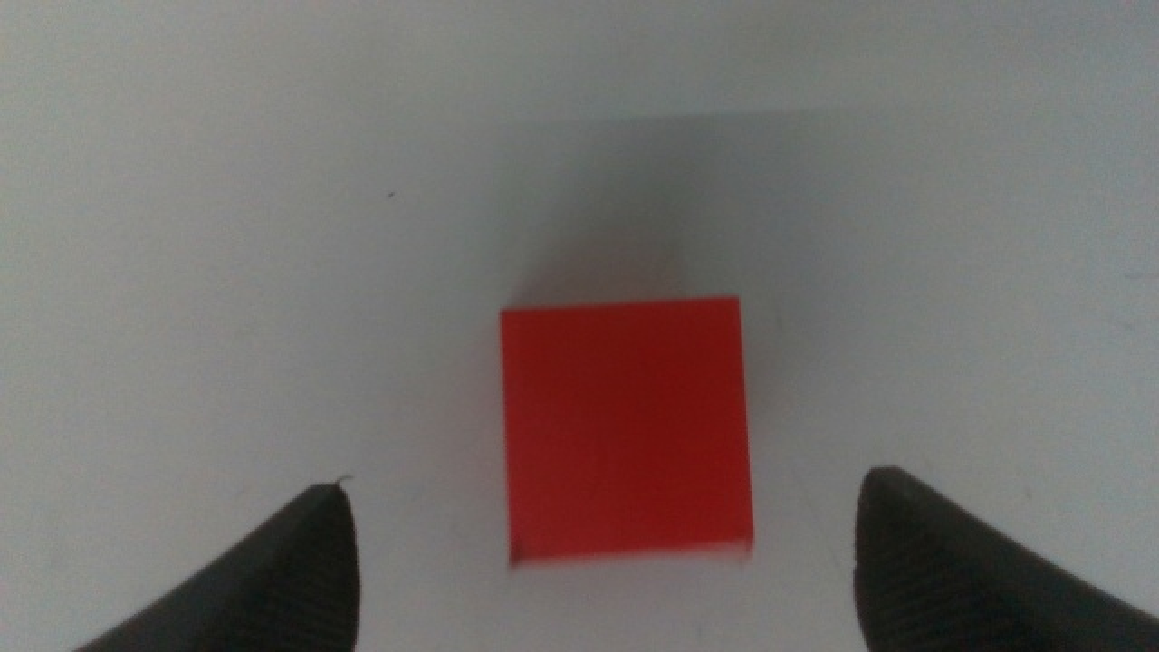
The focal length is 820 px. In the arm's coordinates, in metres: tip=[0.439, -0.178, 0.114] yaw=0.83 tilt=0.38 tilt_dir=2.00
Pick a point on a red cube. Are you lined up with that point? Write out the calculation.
Red cube: pixel (625, 370)
Going straight down, the gripper lands at: (567, 481)
Gap right in the picture: about 0.012 m
Gap up in the picture: about 0.022 m
Picture right, in the arm's axes = (cos(yaw), sin(yaw)) = (cos(0.83), sin(0.83)) = (0.675, 0.738)
Picture up, in the arm's axes = (-sin(yaw), cos(yaw)) = (-0.738, 0.675)
Move = gap right * picture right + gap up * picture up = 0.012 * (0.675, 0.738) + 0.022 * (-0.738, 0.675) = (-0.008, 0.024) m
New position = tip + move = (0.439, -0.178) + (-0.008, 0.024) = (0.431, -0.154) m
Length of the move = sqrt((-0.008)^2 + 0.024^2) = 0.025 m
Lined up (within 0.02 m)? 0.025 >= 0.02, so no
